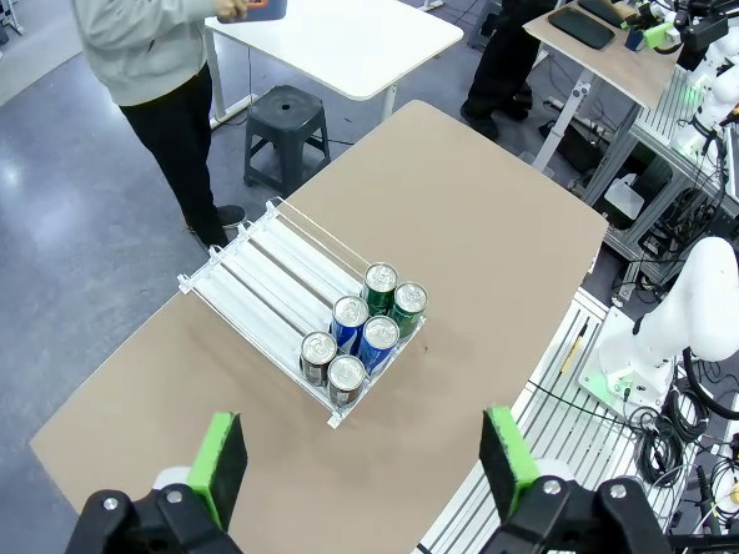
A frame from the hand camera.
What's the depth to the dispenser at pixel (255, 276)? Looks like 80.3 cm.
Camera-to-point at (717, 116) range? About 129.1 cm.
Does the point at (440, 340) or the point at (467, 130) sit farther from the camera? The point at (467, 130) is the farther one.
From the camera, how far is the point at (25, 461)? The depth is 125.8 cm.
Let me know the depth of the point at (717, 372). Close to 185.2 cm.
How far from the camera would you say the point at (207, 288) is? I'd estimate 78.1 cm.
